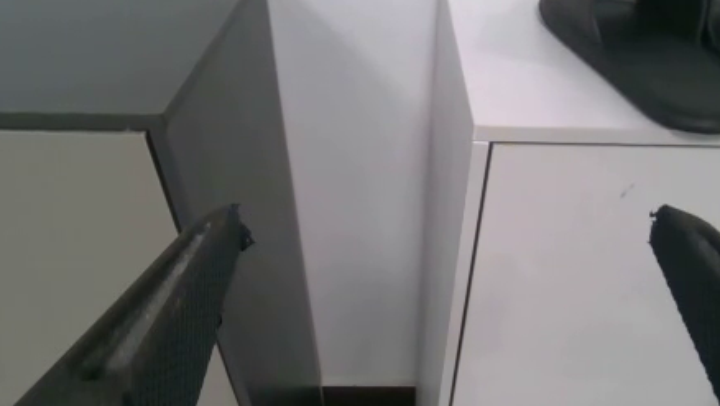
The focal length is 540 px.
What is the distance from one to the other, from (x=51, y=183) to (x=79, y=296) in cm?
7.9

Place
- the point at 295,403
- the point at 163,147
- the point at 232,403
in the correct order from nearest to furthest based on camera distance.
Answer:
the point at 163,147, the point at 232,403, the point at 295,403

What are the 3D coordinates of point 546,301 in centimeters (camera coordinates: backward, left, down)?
(-29.5, -10.6, 5.6)

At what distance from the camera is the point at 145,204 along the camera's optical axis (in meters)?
0.272

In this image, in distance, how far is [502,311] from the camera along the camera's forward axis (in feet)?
0.994

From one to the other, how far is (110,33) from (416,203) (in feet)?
0.972

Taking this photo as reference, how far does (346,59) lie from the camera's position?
0.446m

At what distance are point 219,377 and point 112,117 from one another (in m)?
0.192

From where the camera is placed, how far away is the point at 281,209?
48.2 cm

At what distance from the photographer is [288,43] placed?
0.444 metres

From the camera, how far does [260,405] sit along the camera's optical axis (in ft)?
1.385

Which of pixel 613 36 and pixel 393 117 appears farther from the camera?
pixel 393 117

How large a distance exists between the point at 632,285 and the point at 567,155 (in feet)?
0.316

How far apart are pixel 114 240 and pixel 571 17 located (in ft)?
0.873

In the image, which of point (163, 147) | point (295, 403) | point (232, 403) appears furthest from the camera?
point (295, 403)

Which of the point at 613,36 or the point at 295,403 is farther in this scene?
the point at 295,403

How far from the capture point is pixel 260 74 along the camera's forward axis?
1.345 feet

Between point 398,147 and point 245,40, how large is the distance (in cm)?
17.0

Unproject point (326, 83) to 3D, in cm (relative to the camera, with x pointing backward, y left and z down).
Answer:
(-46.0, 2.7, -9.8)

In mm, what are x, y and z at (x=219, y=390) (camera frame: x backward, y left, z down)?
(-371, 96, 129)

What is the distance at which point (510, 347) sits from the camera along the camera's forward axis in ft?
1.051

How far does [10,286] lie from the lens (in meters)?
0.316

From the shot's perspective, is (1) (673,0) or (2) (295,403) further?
(2) (295,403)
